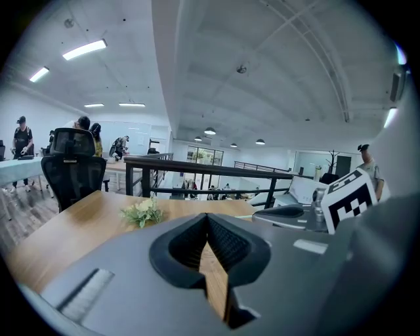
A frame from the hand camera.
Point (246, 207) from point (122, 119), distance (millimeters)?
6152
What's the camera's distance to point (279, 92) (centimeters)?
247.8
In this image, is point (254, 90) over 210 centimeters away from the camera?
Yes.
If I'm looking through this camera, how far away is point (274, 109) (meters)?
3.520
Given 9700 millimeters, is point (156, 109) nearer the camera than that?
Yes.
